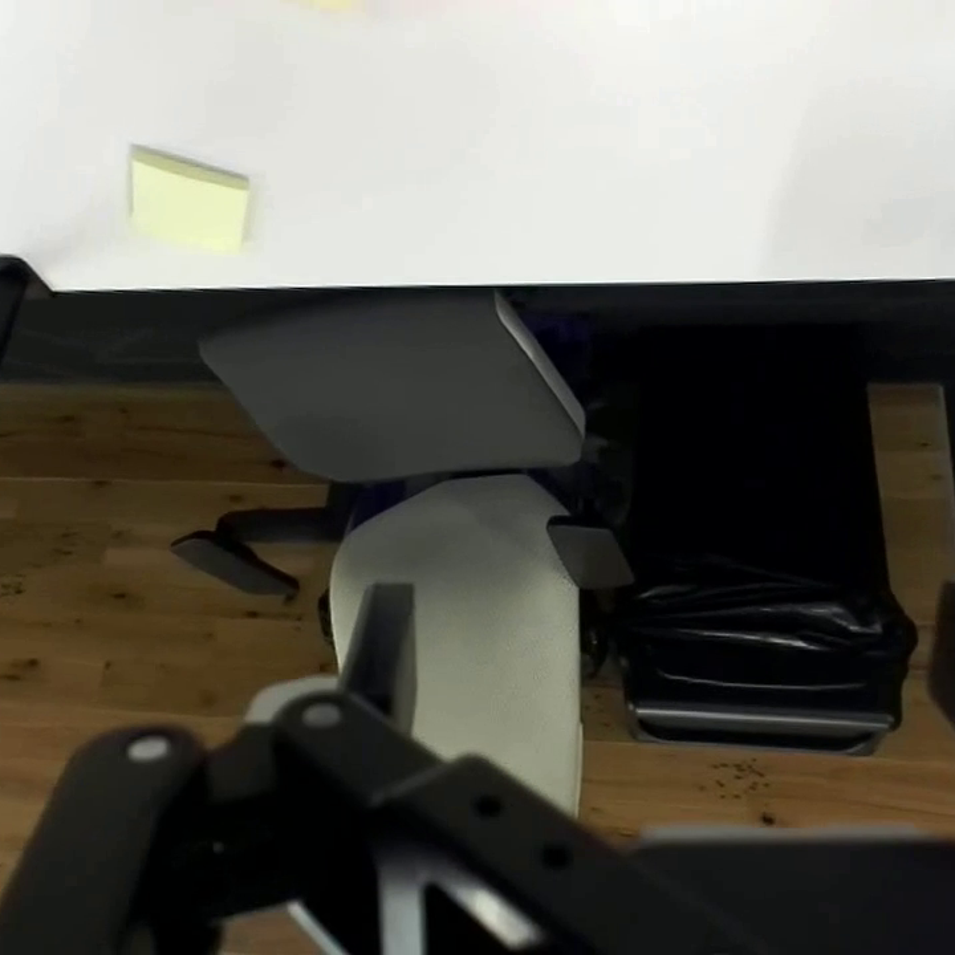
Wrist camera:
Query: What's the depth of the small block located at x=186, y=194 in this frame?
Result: About 69.2 cm
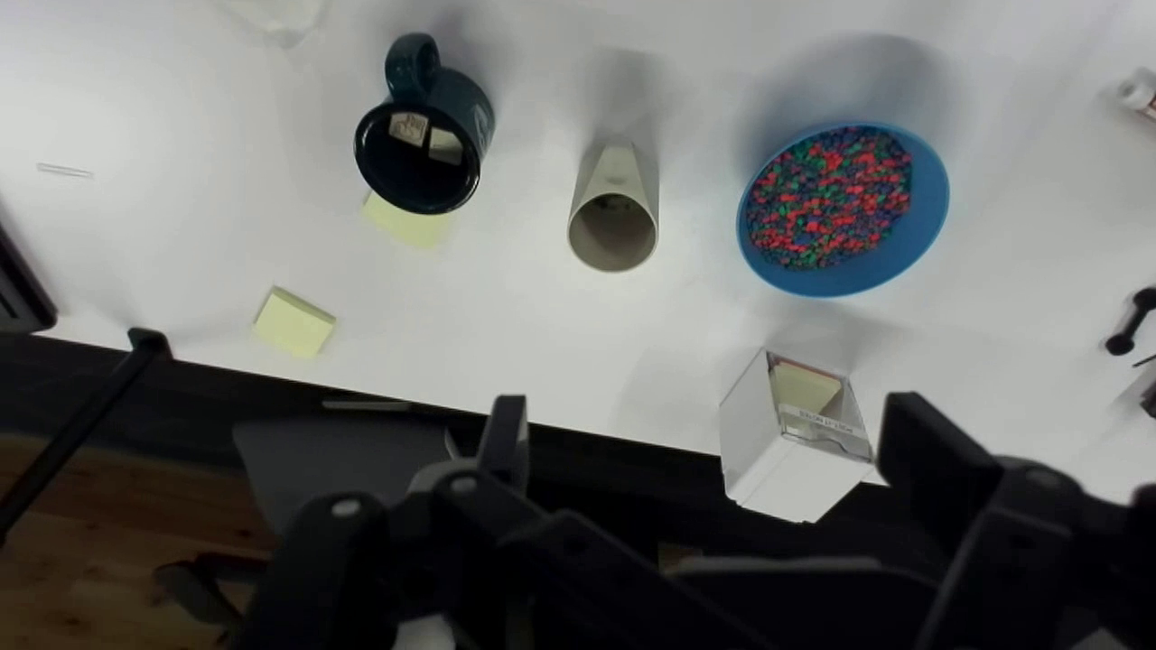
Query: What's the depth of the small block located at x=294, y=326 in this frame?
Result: About 81.1 cm
